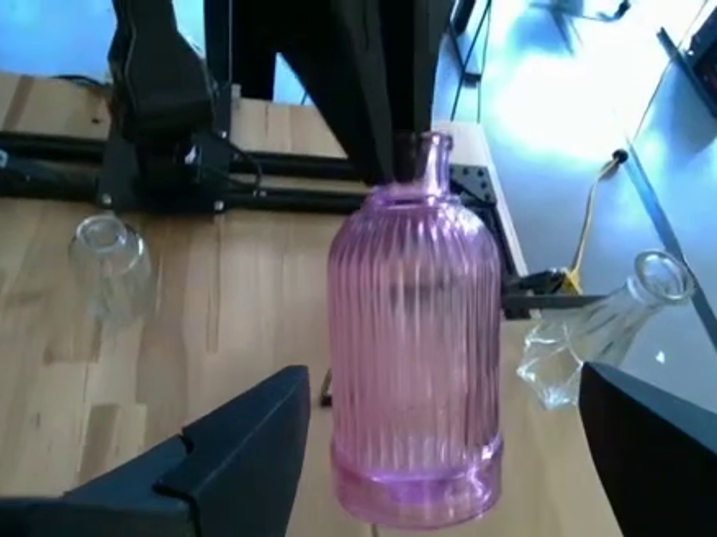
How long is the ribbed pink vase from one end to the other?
Estimated 12.6 centimetres.

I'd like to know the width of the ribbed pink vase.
Somewhere near 5.5 centimetres.

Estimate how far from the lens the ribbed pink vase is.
The depth is 16.2 centimetres.

